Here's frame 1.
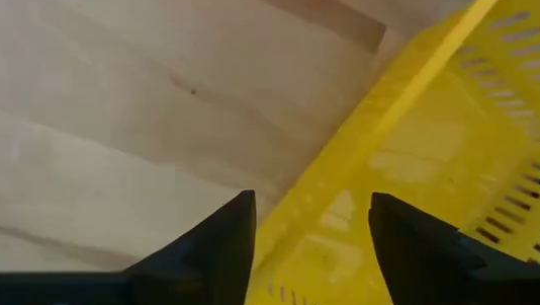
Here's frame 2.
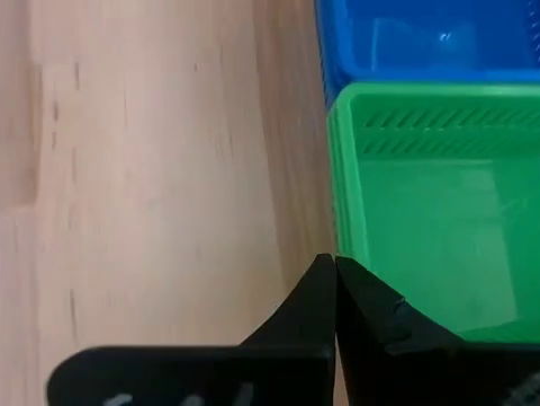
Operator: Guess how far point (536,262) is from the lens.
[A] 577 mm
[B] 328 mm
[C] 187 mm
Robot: [C]
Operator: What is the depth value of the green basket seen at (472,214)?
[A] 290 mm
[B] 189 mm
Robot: [B]
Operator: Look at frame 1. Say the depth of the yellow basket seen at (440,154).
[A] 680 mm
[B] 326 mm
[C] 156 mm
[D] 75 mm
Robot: [C]
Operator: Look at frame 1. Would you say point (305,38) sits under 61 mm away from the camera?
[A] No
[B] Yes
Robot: [A]
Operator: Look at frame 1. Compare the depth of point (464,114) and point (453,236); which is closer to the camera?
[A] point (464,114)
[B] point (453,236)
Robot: [B]
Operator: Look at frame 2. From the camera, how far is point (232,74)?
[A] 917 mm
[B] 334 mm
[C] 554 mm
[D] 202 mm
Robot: [D]
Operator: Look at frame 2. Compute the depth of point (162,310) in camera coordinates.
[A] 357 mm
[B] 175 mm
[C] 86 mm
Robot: [B]
